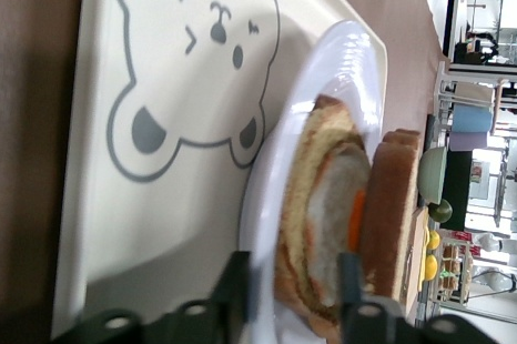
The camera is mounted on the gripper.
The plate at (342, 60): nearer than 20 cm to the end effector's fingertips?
yep
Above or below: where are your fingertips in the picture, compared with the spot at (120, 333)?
above
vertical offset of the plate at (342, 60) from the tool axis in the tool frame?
up by 9.3 cm
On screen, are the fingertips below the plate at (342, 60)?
yep
